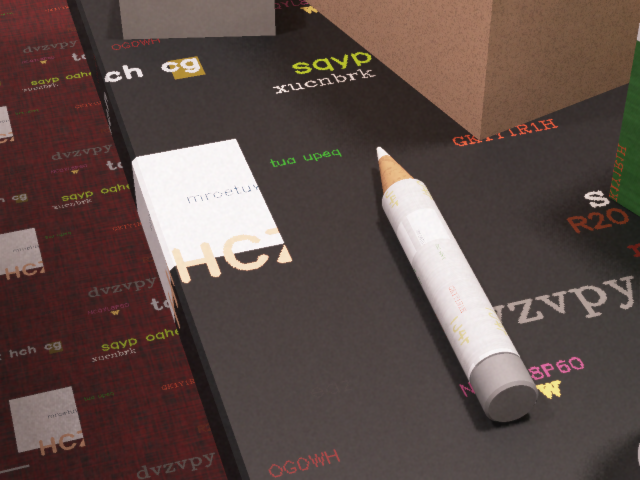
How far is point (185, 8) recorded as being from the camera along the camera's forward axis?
57.4 cm

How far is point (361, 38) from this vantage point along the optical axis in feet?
1.887

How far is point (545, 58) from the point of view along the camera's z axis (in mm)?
514

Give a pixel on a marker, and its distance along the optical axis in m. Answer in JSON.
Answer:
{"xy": [456, 296], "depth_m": 0.422}

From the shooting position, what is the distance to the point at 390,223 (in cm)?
47.0

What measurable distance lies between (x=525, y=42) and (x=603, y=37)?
4.4 centimetres

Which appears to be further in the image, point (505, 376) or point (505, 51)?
point (505, 51)

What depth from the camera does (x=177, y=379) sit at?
4.461 feet

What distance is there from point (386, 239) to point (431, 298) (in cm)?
4.6

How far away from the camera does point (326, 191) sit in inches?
19.47

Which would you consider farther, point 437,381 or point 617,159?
point 617,159

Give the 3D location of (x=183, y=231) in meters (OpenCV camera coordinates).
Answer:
(-0.051, -0.003, 0.476)

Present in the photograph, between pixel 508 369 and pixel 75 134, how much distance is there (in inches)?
54.39

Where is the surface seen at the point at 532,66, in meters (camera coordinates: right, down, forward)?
(0.085, -0.070, 0.513)

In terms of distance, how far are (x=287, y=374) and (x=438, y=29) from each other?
0.173 m

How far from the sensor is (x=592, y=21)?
51.7 centimetres

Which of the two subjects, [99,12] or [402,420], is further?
[99,12]

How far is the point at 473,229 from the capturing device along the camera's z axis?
476mm
